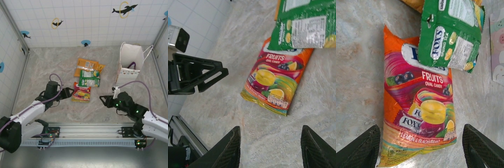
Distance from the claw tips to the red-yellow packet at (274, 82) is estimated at 168 mm.
